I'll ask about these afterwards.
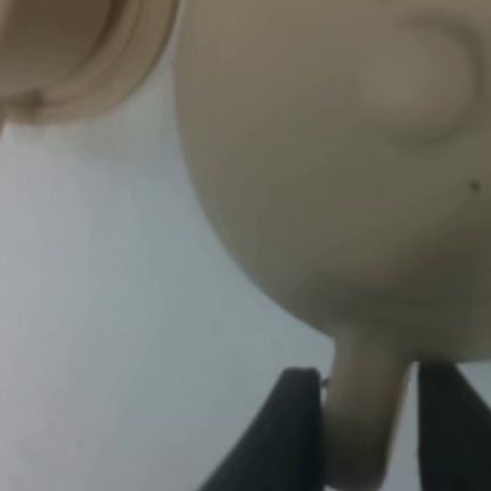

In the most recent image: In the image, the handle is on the right.
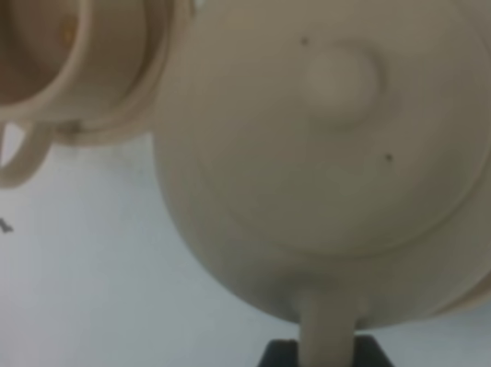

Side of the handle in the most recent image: left.
